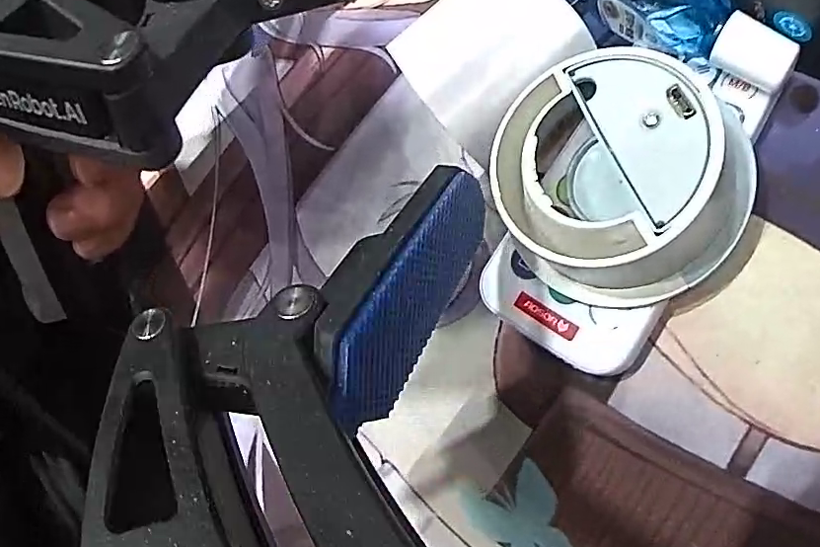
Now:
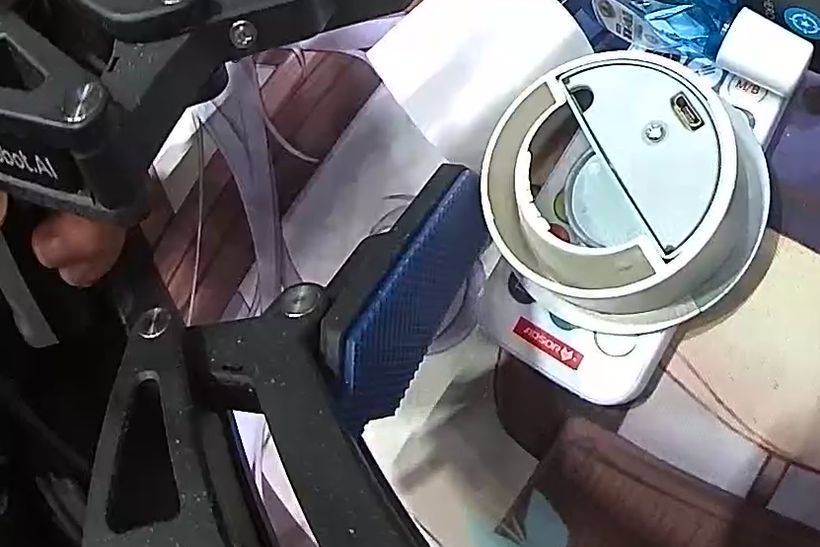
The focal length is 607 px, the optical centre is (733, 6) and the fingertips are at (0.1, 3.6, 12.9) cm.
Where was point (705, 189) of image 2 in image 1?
[695, 172]
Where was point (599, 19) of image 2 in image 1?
[604, 20]
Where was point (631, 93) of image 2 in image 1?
[630, 84]
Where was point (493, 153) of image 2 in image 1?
[503, 135]
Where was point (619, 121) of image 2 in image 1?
[619, 109]
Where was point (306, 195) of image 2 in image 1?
[321, 181]
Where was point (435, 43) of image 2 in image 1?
[450, 40]
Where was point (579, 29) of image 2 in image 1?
[586, 28]
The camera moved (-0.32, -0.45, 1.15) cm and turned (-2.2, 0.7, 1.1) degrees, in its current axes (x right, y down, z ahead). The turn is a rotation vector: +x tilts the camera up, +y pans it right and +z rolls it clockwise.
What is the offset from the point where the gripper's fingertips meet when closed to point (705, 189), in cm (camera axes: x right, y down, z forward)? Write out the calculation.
Match in image 1: (695, 172)
Lens distortion: small
Corrected for the turn = (695, 172) rotated by (2.2, -0.7, -1.1) degrees = (691, 148)
Shift in y = 148 - 189 = -41 px
Pixels from centre = 148 - 6 = 142 px
Depth = (focal length * move down - pixels from centre * move ahead) / shift = (607 * (-0.45) - 142 * 1.15) / (-41) = (-273.15 - 163.3) / (-41) = -436.45 / (-41) = 10.6 cm
Right of the camera = (x - centre x) * depth / focal length = (705 - 733) * 10.6 / 607 = -0.5 cm
Down from the camera = (y - centre y) * depth / focal length = (189 - 6) * 10.6 / 607 = 3.2 cm
Offset = (right, down, depth) - fingertips = (-0.5, 3.2, 10.6) - (0.1, 3.6, 12.9) = (-0.6, -0.4, -2.3) cm
Between the fingers? yes
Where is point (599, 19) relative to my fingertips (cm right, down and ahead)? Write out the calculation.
Match in image 1: (604, 20)
Lens distortion: small
Corrected for the turn = (604, 20) rotated by (2.2, -0.7, -1.1) degrees = (596, -1)
Shift in y = -1 - 19 = -20 px
Pixels from centre = -1 - 6 = -7 px
Depth = (focal length * move down - pixels from centre * move ahead) / shift = (607 * (-0.45) - (-7) * 1.15) / (-20) = (-273.15 - (-8.05)) / (-20) = -265.1 / (-20) = 13.3 cm
Right of the camera = (x - centre x) * depth / focal length = (599 - 733) * 13.3 / 607 = -2.9 cm
Down from the camera = (y - centre y) * depth / focal length = (19 - 6) * 13.3 / 607 = 0.3 cm
Offset = (right, down, depth) - fingertips = (-2.9, 0.3, 13.3) - (0.1, 3.6, 12.9) = (-3.0, -3.3, 0.4) cm
Between the fingers? no
